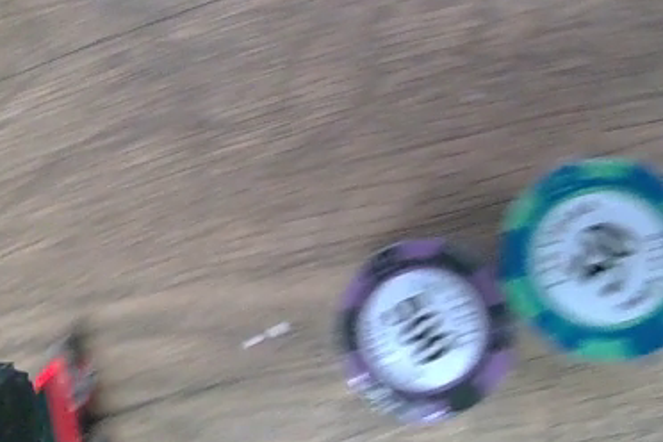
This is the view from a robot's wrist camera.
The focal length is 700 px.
To center on the round purple-and-black poker chip, the arm must translate right.
In the pointing direction, the distance still to close between the jaws and the round purple-and-black poker chip is 5.6 cm.
